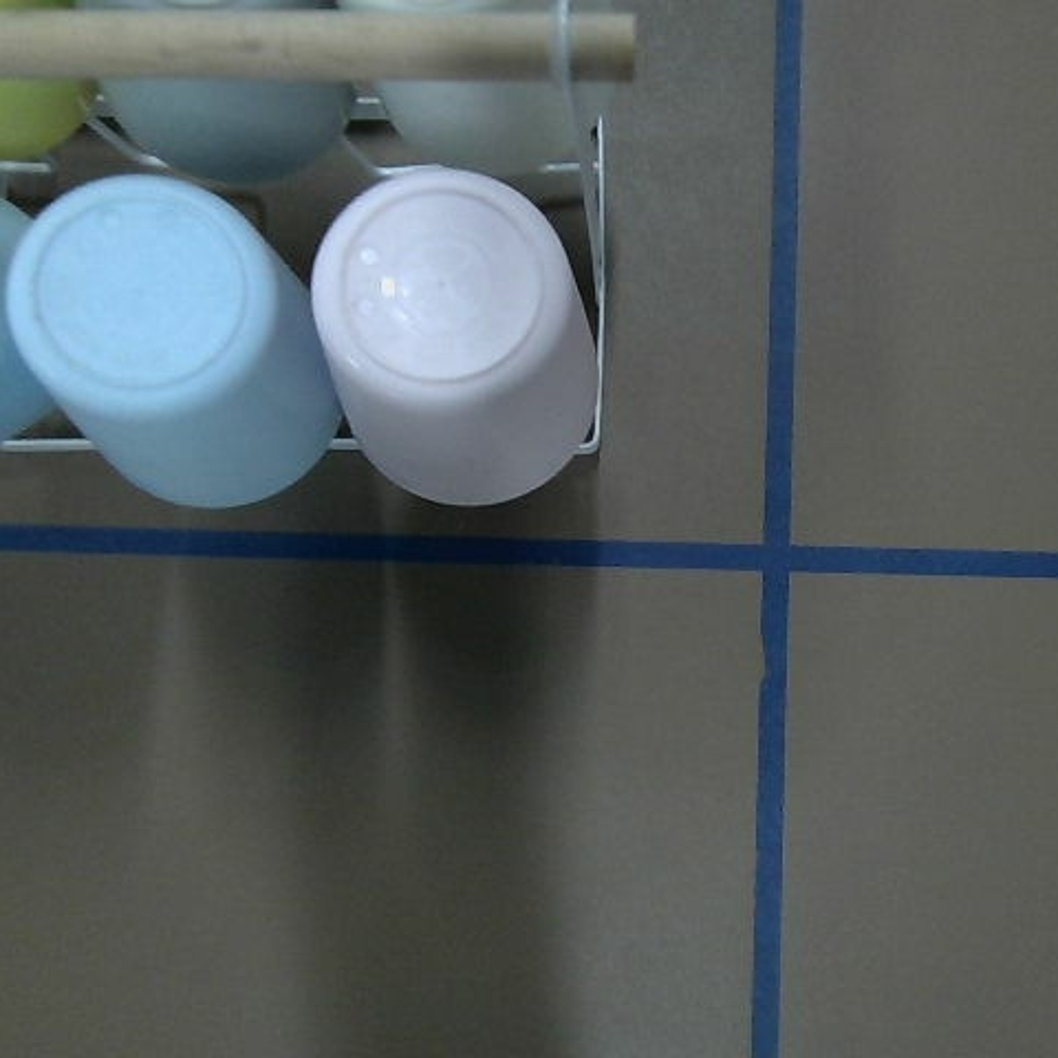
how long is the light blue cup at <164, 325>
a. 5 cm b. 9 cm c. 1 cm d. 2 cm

b.

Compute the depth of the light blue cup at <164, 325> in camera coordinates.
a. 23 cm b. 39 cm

a.

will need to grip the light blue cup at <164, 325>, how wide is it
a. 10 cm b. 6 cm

b.

